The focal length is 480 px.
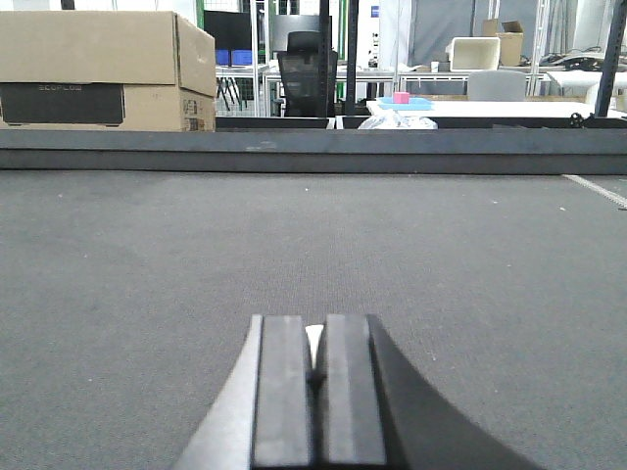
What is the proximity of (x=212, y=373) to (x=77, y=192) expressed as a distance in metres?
0.590

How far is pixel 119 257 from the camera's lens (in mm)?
573

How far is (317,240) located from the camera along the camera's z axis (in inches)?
24.52

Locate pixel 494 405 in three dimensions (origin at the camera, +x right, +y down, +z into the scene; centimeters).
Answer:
(12.6, 13.0, 33.8)

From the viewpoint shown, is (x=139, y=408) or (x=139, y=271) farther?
(x=139, y=271)

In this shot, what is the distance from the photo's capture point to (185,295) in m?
0.483

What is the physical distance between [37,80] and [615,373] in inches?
43.69

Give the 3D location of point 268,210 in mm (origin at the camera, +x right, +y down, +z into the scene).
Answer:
(-67, -14, 742)

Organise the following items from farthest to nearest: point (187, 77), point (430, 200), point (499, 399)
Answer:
point (187, 77), point (430, 200), point (499, 399)

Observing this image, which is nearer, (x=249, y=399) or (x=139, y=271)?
(x=249, y=399)

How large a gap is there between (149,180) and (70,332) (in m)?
0.525

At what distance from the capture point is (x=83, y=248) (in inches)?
23.65

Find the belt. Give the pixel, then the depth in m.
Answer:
(441, 255), 0.579 m

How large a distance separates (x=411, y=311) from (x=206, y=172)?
0.633 metres

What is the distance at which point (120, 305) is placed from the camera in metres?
0.461

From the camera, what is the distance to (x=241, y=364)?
0.316 ft

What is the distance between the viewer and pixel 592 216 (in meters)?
0.707

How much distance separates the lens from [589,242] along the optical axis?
616mm
